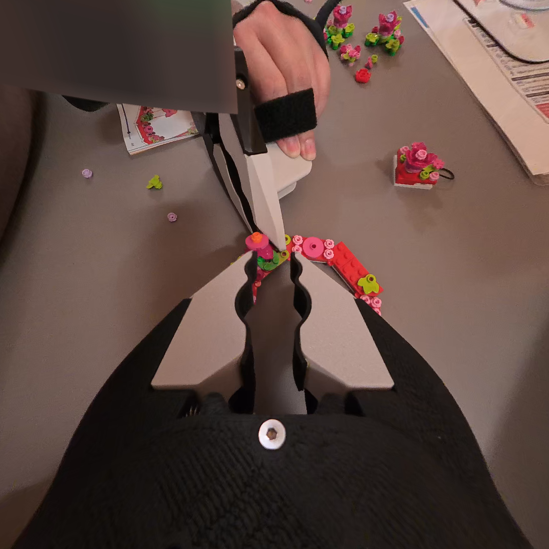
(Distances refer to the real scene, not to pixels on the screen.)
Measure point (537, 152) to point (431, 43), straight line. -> Just about 7 inches.
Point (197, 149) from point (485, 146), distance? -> Best guess: 11 inches.
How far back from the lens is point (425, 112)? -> Roughly 9 inches from the viewpoint.
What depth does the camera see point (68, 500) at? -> Its depth is about 2 inches.
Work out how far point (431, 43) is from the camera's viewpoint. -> Roughly 11 inches.
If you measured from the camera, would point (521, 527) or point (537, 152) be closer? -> Point (521, 527) is closer.
